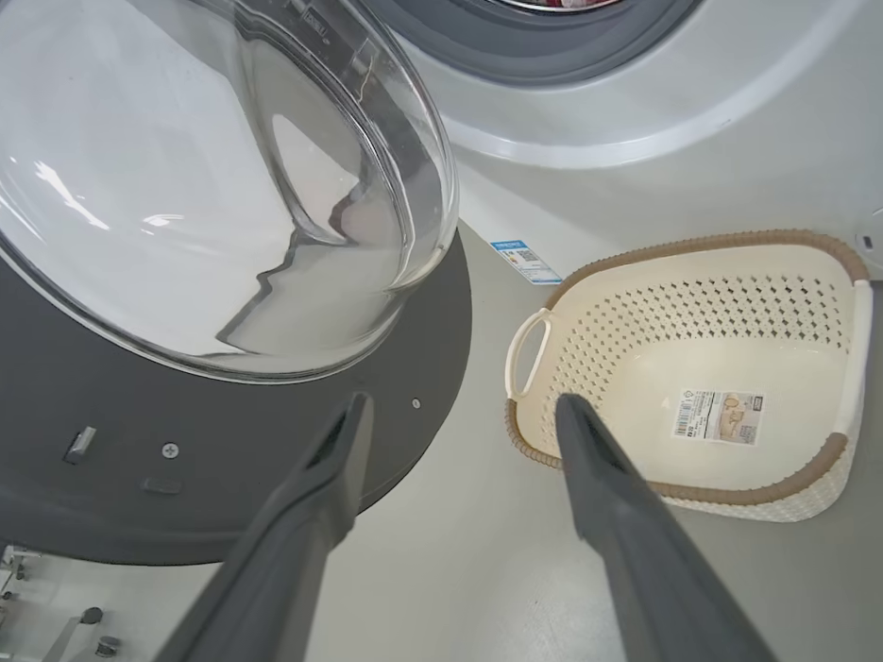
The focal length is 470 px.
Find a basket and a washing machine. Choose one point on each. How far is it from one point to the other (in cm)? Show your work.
Basket: pixel (707, 333), depth ≈ 49.6 cm
Washing machine: pixel (665, 116), depth ≈ 36.3 cm
Gap across the image ≈ 20.1 cm
Depth gap = 49.6 − 36.3 = 13.3 cm
Distance = √(gap across the image² + depth gap²) = √(20.1² + 13.3²) = 24.1 cm
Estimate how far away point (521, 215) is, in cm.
57.0
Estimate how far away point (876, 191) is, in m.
0.314
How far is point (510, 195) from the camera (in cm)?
54.0
